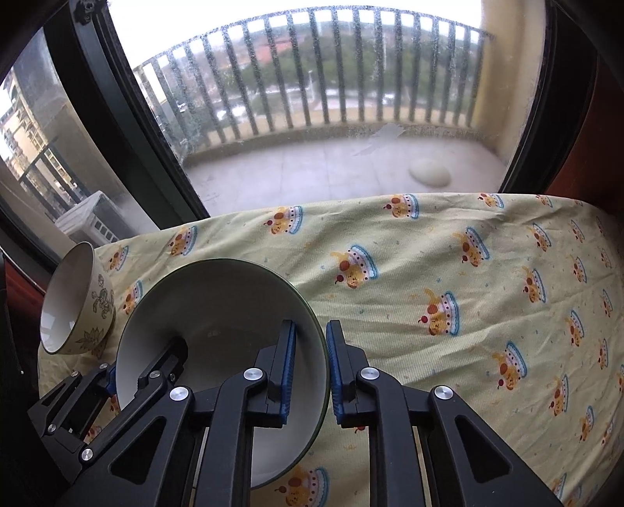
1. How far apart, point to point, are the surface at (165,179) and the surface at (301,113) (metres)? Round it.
about 0.27 metres
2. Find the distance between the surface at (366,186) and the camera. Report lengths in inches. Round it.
about 18 inches
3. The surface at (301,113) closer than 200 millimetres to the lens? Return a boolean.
false
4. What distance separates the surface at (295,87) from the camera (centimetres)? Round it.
about 29 centimetres
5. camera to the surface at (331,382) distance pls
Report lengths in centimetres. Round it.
about 8 centimetres
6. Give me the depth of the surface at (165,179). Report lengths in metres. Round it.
about 0.36 metres
